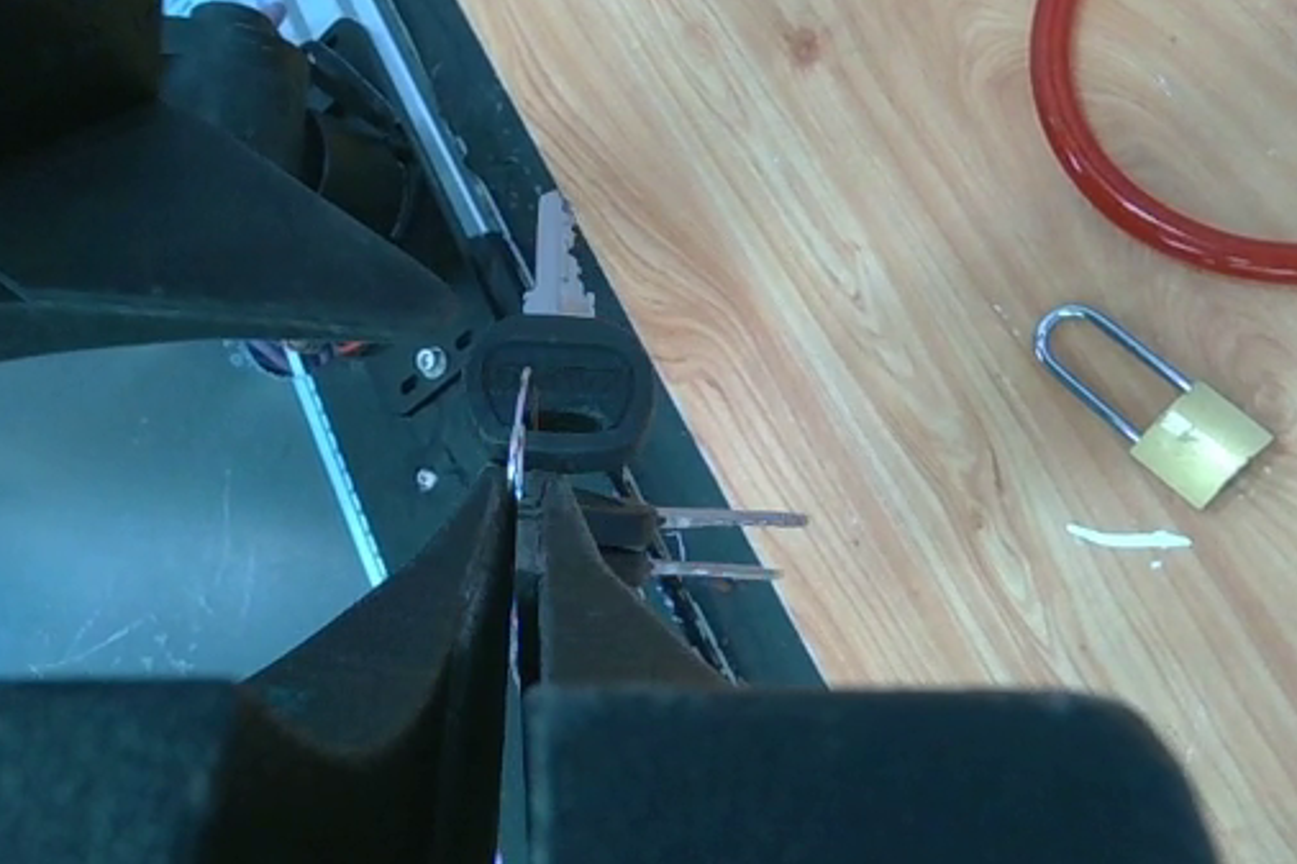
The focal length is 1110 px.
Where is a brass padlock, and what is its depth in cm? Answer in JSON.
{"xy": [1200, 439], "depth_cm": 31.9}
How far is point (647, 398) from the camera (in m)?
0.150
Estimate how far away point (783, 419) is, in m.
0.403
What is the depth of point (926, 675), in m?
0.364
